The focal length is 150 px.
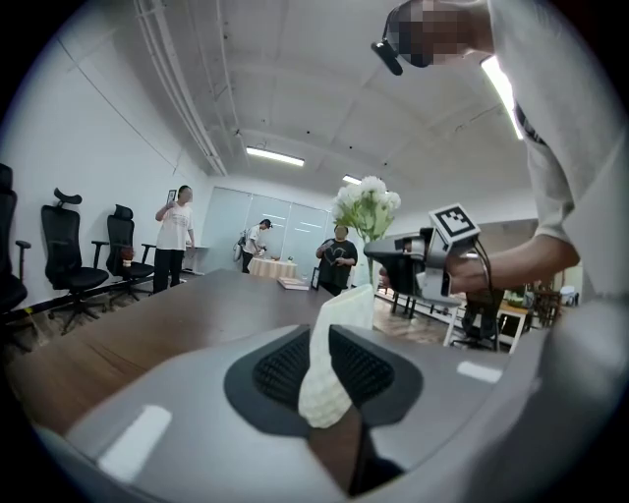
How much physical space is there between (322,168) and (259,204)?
6.952 feet

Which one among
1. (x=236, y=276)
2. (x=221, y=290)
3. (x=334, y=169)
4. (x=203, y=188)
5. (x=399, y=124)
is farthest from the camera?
(x=334, y=169)

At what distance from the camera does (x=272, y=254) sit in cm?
369.8

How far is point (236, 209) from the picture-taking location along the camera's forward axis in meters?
3.467

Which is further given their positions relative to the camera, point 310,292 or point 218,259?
point 218,259

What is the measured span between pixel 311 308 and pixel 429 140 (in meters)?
3.877

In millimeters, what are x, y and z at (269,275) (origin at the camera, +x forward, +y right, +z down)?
(2658, -889, 469)

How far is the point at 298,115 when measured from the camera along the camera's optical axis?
2408 mm

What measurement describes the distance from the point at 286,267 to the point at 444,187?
426.0 centimetres

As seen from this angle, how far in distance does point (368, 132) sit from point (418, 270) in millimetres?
3600

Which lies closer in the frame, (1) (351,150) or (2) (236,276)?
(2) (236,276)

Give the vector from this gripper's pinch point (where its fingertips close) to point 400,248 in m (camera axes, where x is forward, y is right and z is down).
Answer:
(0.117, 0.129, -0.057)

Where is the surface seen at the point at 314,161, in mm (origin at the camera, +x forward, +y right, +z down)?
(3775, -102, -2484)

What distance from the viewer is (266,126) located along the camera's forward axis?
2.646m

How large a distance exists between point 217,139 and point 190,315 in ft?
14.170

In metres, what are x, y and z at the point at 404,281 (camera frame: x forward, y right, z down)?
(0.240, 0.155, 0.056)

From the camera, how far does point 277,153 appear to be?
2.584 m

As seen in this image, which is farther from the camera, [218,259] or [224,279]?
[218,259]

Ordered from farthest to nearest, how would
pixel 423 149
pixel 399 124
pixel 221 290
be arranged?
pixel 423 149 > pixel 399 124 > pixel 221 290

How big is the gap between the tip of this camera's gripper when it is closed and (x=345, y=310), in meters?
0.035

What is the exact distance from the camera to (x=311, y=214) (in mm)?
4055

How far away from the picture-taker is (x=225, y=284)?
2.277ft

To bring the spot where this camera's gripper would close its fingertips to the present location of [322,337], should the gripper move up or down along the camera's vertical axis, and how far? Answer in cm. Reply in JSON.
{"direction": "down", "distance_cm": 3.6}

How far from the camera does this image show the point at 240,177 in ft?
11.516

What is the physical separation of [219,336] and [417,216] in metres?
4.790

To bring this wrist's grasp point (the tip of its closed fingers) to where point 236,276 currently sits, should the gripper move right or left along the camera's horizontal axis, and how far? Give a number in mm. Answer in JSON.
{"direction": "left", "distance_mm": 549}

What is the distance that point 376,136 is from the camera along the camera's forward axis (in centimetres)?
262.7
